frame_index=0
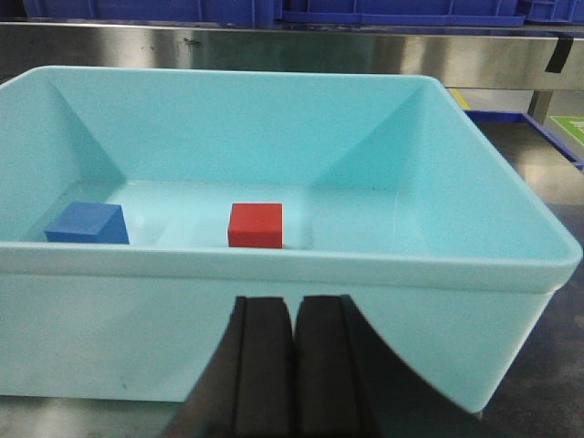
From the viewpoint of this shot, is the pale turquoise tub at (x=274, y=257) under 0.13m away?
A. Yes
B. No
B
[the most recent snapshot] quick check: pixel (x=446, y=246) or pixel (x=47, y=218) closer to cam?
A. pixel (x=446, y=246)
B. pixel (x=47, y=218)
A
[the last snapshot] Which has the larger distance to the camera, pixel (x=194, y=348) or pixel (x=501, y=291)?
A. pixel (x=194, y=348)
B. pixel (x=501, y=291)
A
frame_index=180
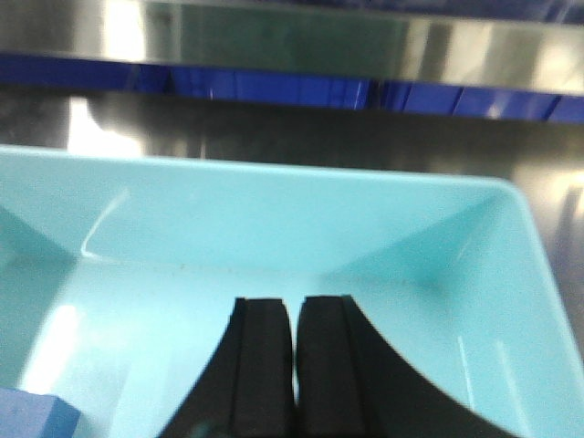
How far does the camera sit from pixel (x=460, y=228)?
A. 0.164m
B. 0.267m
B
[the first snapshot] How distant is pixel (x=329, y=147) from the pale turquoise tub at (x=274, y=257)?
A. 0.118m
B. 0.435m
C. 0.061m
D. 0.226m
D
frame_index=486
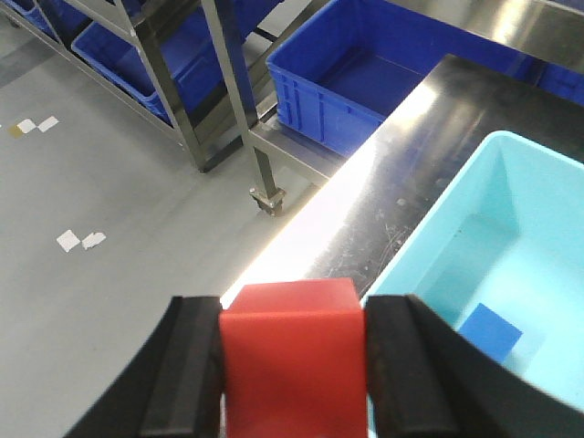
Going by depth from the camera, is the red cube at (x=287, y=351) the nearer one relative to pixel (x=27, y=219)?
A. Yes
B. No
A
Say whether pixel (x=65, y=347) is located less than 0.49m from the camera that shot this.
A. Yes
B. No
B
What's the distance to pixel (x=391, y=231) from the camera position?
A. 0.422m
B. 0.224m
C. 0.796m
A
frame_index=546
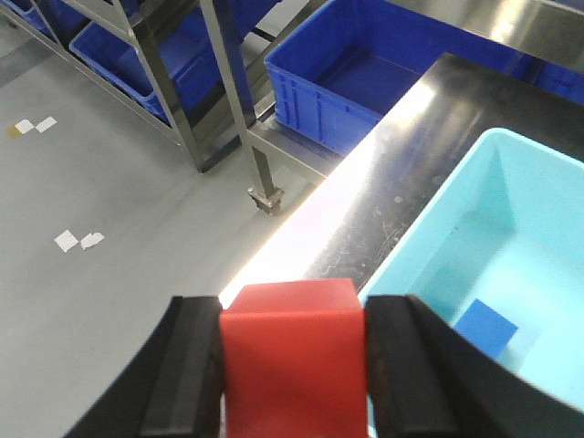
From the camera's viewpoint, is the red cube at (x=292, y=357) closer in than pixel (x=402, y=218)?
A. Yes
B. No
A
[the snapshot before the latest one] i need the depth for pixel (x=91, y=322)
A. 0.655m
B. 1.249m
B
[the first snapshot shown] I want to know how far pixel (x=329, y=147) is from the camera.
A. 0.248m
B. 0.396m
B
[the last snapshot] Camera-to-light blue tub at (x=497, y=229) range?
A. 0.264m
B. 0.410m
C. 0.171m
B
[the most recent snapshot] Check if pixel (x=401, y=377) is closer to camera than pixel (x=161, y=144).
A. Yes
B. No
A
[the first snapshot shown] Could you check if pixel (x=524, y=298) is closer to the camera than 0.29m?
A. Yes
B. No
A
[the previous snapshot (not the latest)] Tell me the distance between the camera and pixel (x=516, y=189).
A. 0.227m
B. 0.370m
B
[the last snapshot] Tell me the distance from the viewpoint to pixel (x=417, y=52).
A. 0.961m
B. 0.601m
A
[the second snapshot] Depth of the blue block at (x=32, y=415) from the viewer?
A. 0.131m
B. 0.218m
B
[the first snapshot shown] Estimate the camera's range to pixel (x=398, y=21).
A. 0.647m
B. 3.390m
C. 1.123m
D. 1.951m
A
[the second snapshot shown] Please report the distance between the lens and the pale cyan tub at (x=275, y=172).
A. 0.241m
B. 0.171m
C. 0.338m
A
